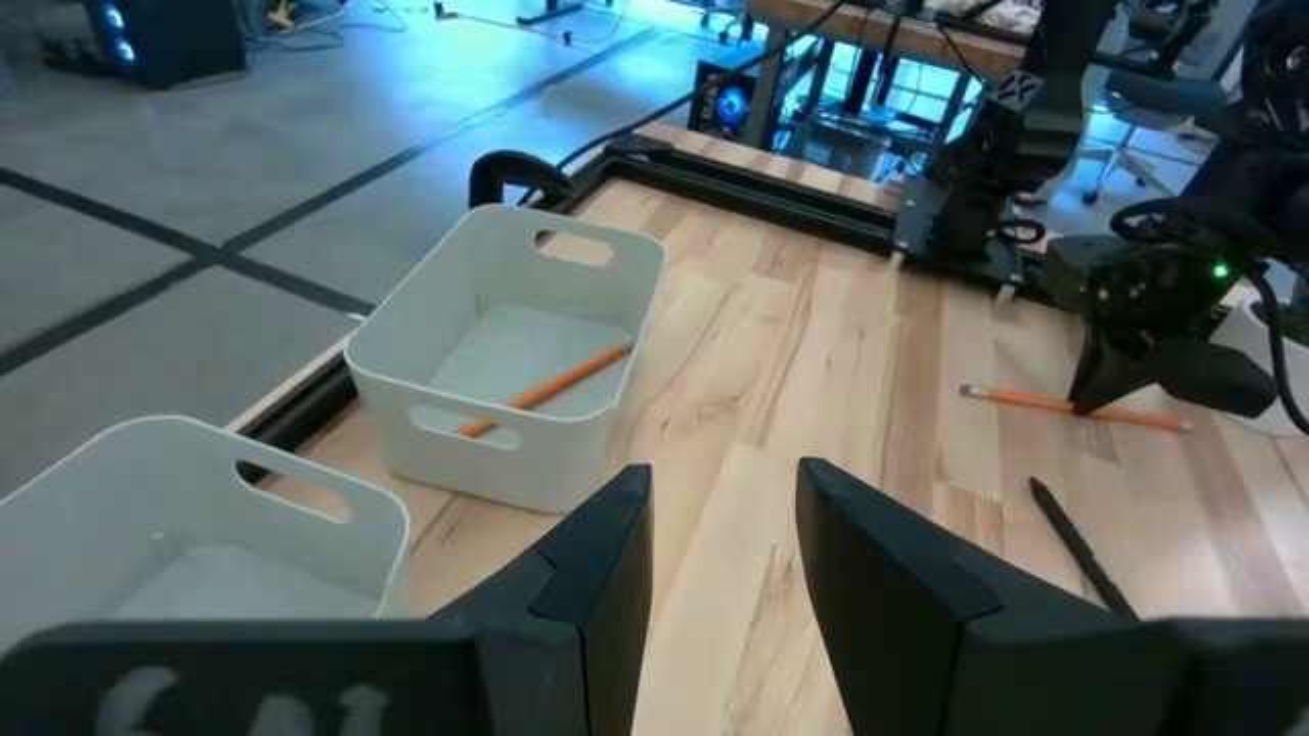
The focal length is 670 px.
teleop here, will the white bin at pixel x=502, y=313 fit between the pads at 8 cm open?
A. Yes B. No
B

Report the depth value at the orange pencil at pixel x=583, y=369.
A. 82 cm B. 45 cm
B

